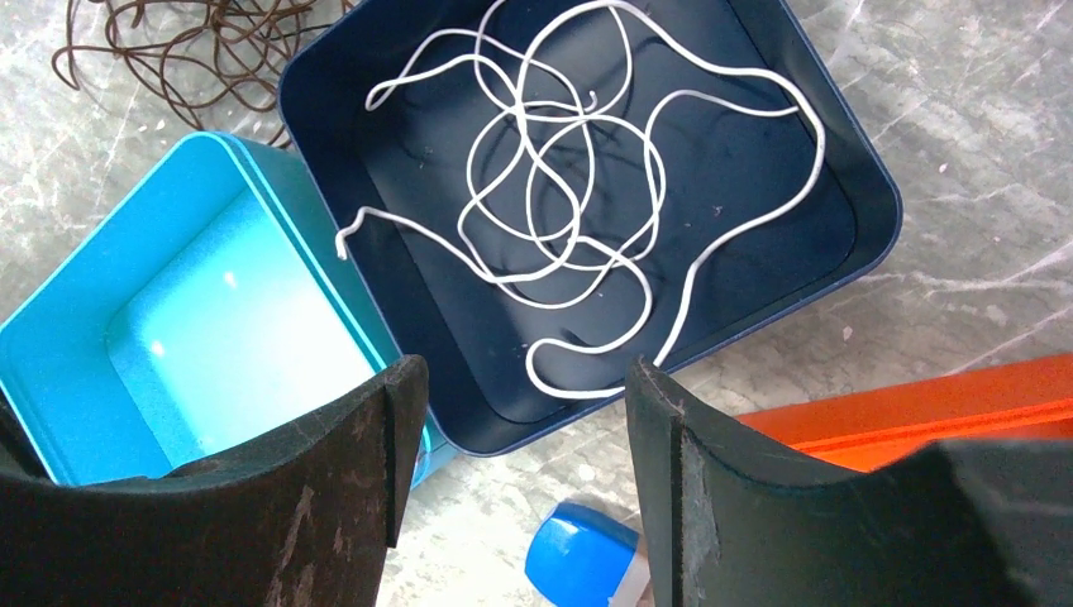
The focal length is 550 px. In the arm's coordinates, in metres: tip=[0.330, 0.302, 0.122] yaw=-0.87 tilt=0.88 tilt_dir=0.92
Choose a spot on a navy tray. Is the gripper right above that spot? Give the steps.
Navy tray: at (385, 157)
Going straight down, the gripper lands at: (594, 338)
Offset right in the picture ≈ -0.106 m
Offset up in the picture ≈ 0.090 m
Picture right, in the arm's axes = (cos(yaw), sin(yaw)) = (cos(-0.87), sin(-0.87)) = (0.645, -0.764)
Picture up, in the arm's axes = (-sin(yaw), cos(yaw)) = (0.764, 0.645)
Move = offset right × picture right + offset up × picture up = -0.106 × (0.645, -0.764) + 0.090 × (0.764, 0.645) = (0.000, 0.139) m
Target = tip + move = (0.330, 0.302) + (0.000, 0.139) = (0.330, 0.441) m
Length of the move = √(0.000² + 0.139²) = 0.139 m
Lined up (within 0.02 m)? 0.139 ≥ 0.02, so no
